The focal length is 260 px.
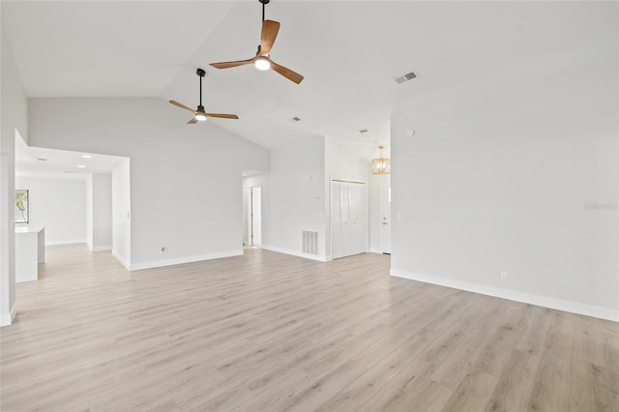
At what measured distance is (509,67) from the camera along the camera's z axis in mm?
3543

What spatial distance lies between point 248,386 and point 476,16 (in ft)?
14.0

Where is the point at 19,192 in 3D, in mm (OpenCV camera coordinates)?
(-10393, -468, 9391)

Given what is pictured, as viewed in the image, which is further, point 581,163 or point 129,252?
point 129,252

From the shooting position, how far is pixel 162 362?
2.41 metres

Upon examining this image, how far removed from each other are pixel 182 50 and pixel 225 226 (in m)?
4.46

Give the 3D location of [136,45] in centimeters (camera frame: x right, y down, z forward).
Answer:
(-244, -227, 371)

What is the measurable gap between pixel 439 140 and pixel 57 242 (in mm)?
13282

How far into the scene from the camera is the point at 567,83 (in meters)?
3.56

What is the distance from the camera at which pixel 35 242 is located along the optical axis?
198 inches

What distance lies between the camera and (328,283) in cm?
484

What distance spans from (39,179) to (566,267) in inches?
586

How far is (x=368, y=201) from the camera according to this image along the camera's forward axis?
8180 mm

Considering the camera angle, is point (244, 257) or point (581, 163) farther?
point (244, 257)

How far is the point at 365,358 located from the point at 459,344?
107 centimetres

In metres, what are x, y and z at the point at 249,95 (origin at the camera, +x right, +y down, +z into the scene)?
(-1.25, -2.29, 5.40)

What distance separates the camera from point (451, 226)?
4625mm

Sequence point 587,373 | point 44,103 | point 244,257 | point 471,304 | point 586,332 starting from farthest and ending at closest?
1. point 244,257
2. point 44,103
3. point 471,304
4. point 586,332
5. point 587,373

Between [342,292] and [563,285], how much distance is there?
305 cm

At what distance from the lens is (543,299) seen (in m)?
3.74

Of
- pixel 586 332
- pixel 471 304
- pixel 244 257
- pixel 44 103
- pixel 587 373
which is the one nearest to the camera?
pixel 587 373

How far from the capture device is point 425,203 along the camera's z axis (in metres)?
4.95

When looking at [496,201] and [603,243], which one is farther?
[496,201]
